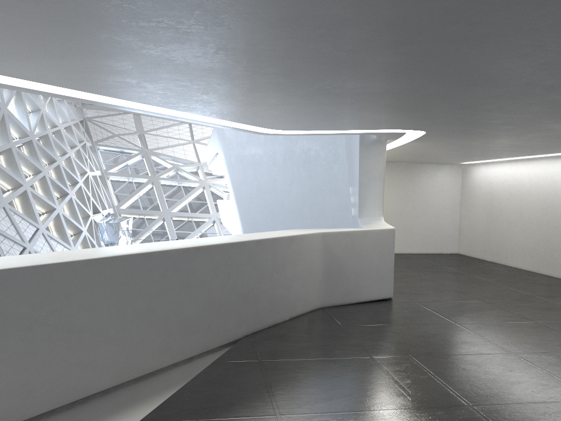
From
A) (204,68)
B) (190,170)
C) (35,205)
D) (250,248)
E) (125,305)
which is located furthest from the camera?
(190,170)

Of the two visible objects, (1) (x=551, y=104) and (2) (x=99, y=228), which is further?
(2) (x=99, y=228)

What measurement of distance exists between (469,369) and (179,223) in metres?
44.1

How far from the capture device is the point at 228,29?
402cm

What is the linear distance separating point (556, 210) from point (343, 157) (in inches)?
276

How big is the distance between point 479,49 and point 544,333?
660 centimetres

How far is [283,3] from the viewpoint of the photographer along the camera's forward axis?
11.5 feet

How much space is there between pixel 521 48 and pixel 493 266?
575 inches

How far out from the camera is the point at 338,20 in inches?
151

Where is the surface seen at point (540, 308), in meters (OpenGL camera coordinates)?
(5.95, -2.24, -11.12)

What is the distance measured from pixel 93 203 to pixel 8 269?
38.0 metres

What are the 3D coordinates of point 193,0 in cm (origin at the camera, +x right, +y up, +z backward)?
(-61, 148, -344)

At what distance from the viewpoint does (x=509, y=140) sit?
37.9 feet

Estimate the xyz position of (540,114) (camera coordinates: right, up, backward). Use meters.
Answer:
(4.24, 1.56, -7.92)

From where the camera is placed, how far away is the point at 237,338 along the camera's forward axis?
8.29 metres

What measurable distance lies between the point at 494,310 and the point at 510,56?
7.47 m

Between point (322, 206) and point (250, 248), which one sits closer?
point (250, 248)

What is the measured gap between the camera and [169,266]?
692 cm

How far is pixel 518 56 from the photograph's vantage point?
4.81 metres

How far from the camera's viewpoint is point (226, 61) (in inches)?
194

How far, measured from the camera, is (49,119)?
38519mm

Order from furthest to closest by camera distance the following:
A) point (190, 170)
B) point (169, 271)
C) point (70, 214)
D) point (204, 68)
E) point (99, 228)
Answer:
1. point (190, 170)
2. point (99, 228)
3. point (70, 214)
4. point (169, 271)
5. point (204, 68)

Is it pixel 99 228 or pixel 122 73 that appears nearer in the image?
pixel 122 73
